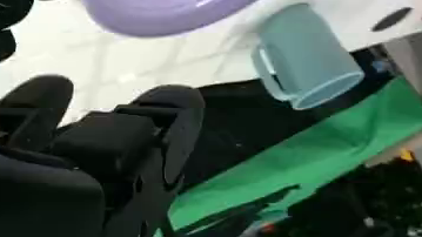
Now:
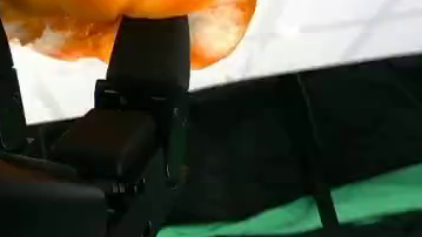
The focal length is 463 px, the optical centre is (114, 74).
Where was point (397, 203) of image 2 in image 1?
[215, 205]
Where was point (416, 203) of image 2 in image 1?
[228, 202]
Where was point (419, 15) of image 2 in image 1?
[191, 64]
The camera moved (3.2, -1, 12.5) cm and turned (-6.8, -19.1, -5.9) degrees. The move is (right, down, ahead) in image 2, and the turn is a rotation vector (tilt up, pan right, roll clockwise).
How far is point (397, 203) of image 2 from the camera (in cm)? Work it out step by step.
In image 1: (215, 205)
Lens distortion: too large to triangulate
Depth ≈ 71.8 cm
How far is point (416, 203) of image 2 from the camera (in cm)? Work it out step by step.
In image 1: (228, 202)
Lens distortion: too large to triangulate
Depth ≈ 72.9 cm
